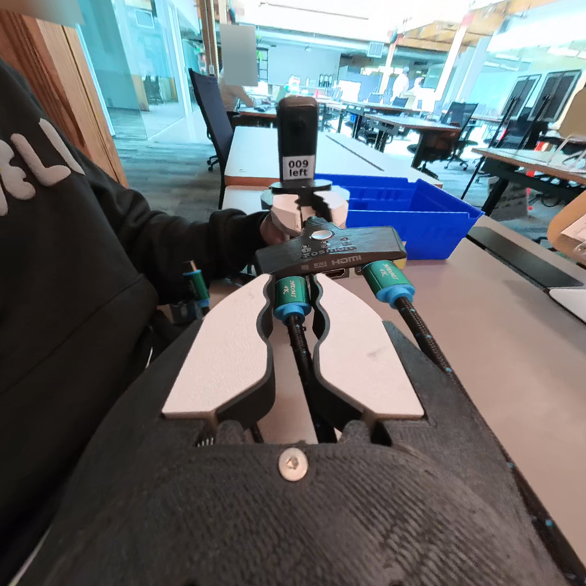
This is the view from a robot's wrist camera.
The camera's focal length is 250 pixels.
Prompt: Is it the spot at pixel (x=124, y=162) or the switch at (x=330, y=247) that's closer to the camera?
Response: switch at (x=330, y=247)

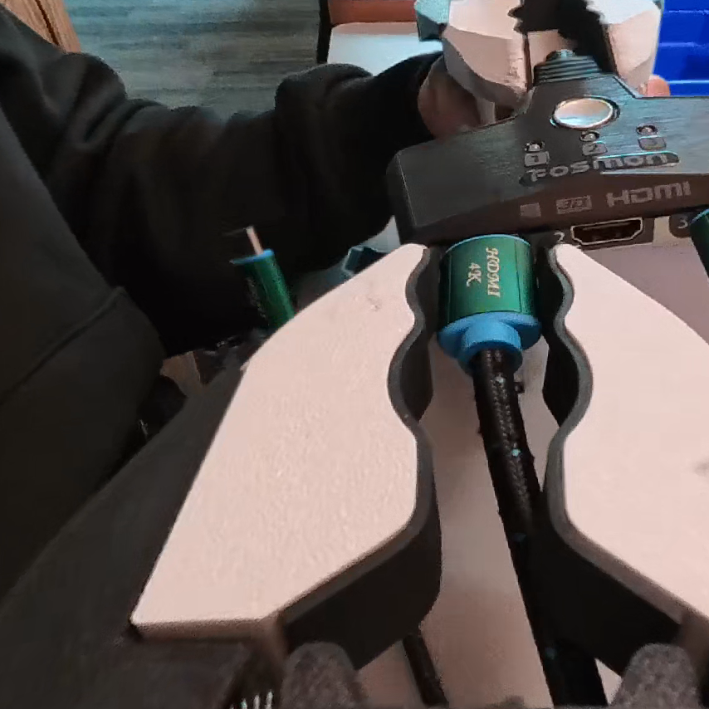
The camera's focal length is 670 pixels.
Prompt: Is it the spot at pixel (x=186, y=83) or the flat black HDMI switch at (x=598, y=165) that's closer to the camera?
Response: flat black HDMI switch at (x=598, y=165)

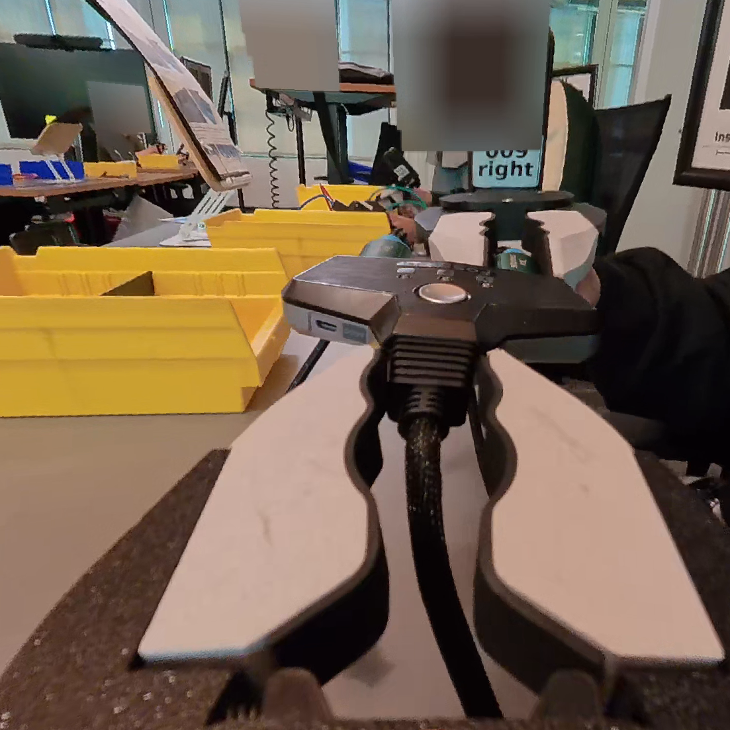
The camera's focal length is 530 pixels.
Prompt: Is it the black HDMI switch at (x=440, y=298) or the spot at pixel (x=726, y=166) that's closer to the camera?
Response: black HDMI switch at (x=440, y=298)

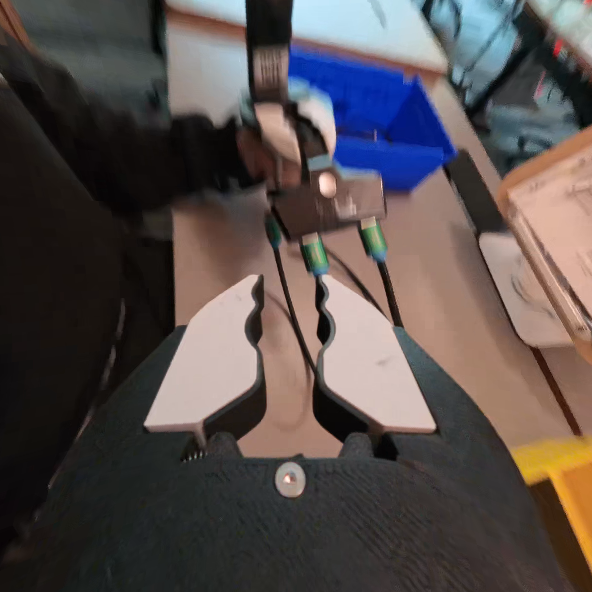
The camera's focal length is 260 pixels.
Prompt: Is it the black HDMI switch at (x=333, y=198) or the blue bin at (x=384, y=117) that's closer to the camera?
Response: black HDMI switch

